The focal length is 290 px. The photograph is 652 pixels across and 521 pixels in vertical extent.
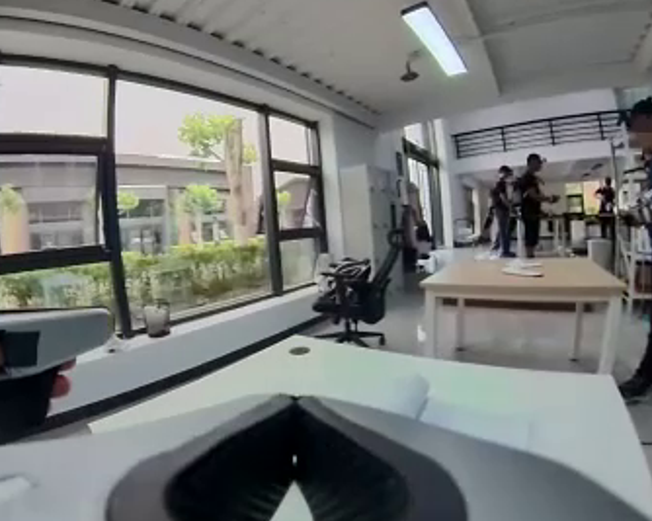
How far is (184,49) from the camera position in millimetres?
1933

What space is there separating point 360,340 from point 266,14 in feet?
9.44

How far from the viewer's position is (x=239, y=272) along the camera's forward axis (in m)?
2.95

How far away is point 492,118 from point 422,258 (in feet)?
9.40

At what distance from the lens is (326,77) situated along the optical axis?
124.15 inches

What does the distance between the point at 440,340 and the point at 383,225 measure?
1715 mm

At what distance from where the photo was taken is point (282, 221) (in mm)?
3426

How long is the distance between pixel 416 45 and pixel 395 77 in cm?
68.8

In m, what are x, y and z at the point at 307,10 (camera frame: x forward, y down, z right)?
(1.958, -2.034, -0.110)

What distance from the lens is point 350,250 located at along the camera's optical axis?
376.5 centimetres

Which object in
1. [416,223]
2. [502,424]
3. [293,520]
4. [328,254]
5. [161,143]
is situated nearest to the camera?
[293,520]

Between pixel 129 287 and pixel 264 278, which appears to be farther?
pixel 264 278

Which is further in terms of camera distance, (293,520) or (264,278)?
(264,278)

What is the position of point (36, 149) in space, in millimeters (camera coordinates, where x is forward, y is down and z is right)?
(1374, -750, -1941)

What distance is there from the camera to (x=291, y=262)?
3.58 metres

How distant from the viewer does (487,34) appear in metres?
2.12

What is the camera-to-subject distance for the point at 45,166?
4.782 ft

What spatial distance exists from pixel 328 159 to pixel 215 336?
2608 mm

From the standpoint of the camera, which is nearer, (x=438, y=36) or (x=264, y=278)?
(x=438, y=36)

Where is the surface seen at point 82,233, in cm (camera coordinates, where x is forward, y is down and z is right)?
(170.5, -18.8, -173.1)

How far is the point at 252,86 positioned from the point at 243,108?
31.6 cm

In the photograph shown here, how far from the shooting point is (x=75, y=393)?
1433 millimetres

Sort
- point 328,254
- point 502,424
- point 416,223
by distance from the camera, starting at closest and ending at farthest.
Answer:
point 502,424
point 328,254
point 416,223
